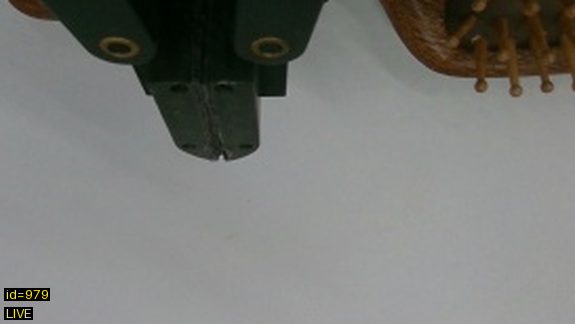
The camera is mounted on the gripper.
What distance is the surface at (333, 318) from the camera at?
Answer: About 19.6 cm.
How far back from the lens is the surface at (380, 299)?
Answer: About 19.0 cm.
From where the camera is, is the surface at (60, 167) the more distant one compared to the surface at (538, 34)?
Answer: Yes.
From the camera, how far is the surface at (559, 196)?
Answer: About 16.7 cm.
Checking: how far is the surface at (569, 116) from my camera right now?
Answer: About 15.4 cm.
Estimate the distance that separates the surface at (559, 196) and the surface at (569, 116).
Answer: About 3.0 cm.
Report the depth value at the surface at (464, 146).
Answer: About 16.0 cm.
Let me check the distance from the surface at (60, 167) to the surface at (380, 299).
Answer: About 13.6 cm.
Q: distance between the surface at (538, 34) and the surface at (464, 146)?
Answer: About 6.1 cm.
